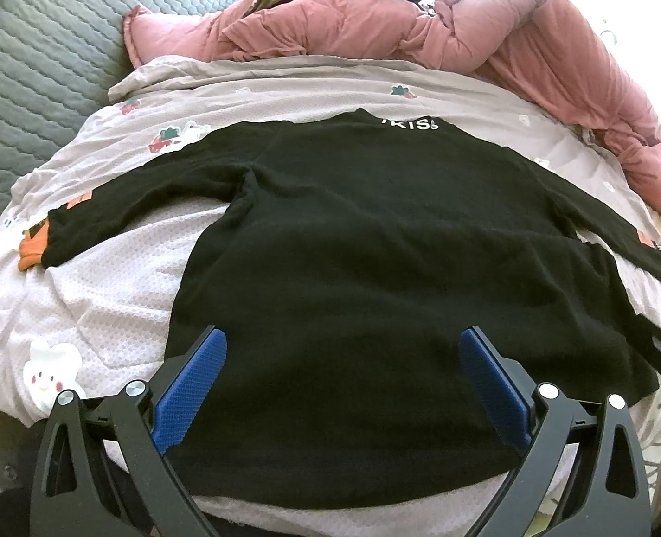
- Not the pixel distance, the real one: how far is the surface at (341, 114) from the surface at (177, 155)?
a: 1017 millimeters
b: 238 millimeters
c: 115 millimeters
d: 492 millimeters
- b: 238 millimeters
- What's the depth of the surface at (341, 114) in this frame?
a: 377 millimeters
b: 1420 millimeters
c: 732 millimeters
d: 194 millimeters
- a: 377 millimeters
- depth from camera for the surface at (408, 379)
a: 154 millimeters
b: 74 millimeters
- a: 154 millimeters
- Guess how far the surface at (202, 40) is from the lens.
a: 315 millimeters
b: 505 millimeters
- b: 505 millimeters
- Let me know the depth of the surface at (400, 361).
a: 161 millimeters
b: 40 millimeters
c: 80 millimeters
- a: 161 millimeters
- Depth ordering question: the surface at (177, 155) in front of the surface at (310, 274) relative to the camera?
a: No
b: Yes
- a: No
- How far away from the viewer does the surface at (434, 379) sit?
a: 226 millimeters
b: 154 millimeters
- b: 154 millimeters
